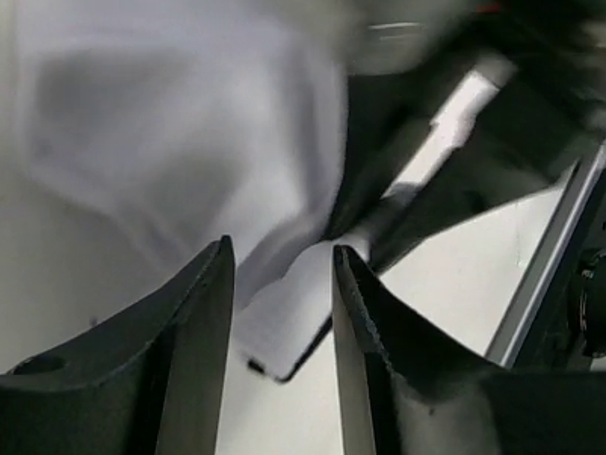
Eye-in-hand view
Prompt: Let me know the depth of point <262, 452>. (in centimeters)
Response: around 22.0 cm

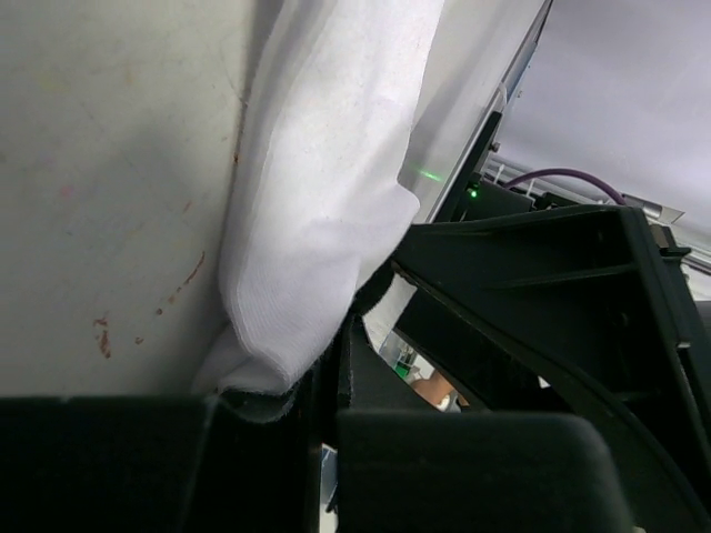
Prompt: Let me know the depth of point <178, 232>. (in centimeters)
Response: around 6.9 cm

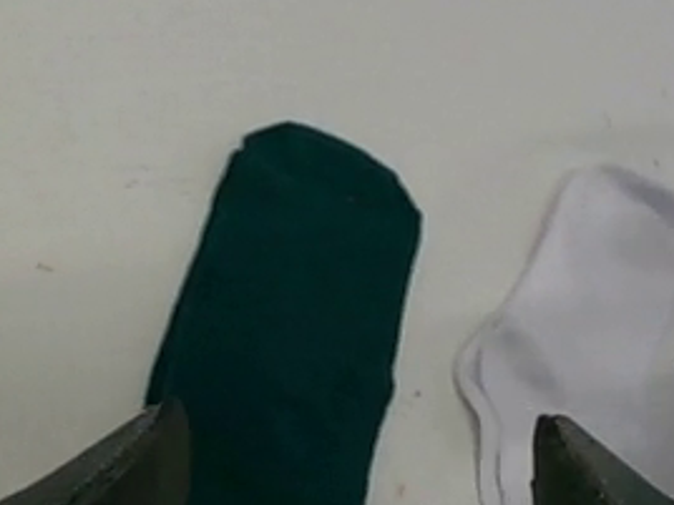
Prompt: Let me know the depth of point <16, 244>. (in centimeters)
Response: around 33.7 cm

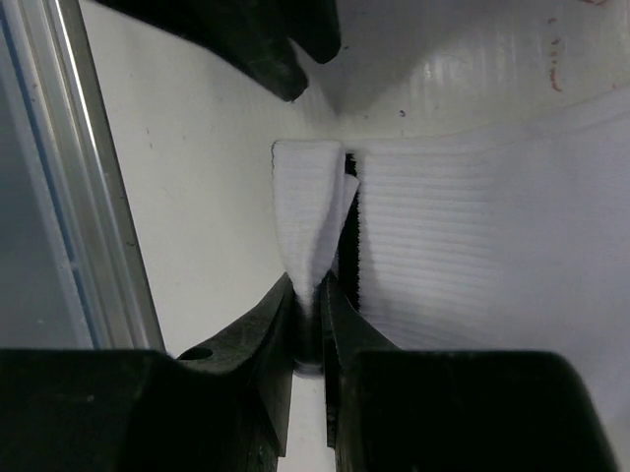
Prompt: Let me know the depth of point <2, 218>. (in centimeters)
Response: around 31.6 cm

